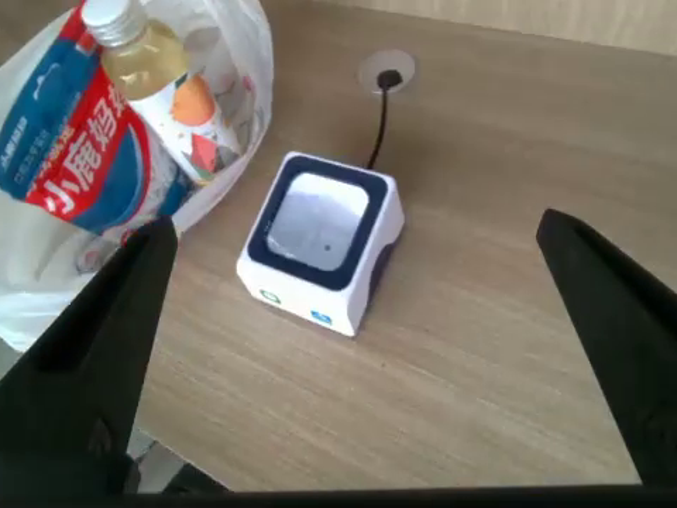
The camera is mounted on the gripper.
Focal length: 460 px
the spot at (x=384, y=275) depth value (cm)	38.0
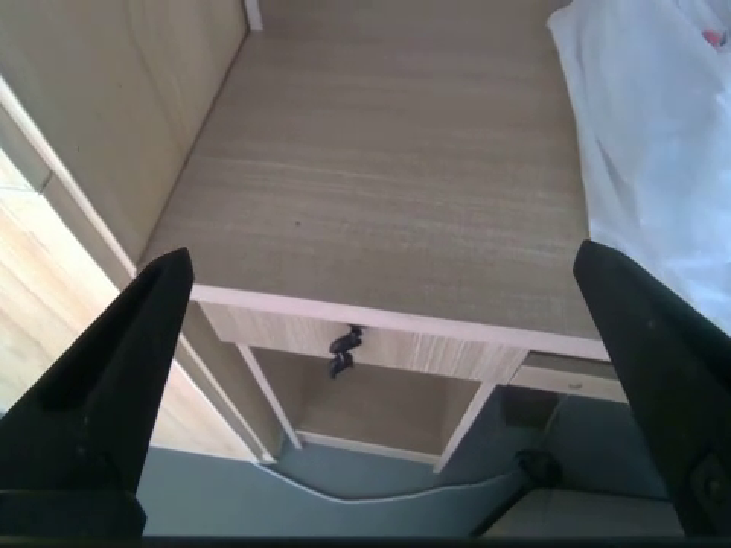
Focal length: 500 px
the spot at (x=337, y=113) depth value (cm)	47.3
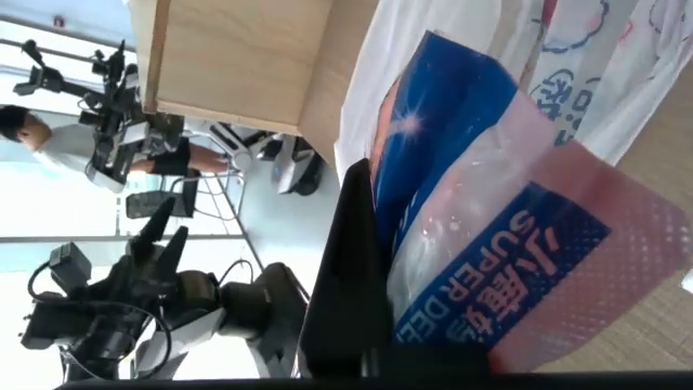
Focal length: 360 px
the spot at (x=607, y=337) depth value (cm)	25.0
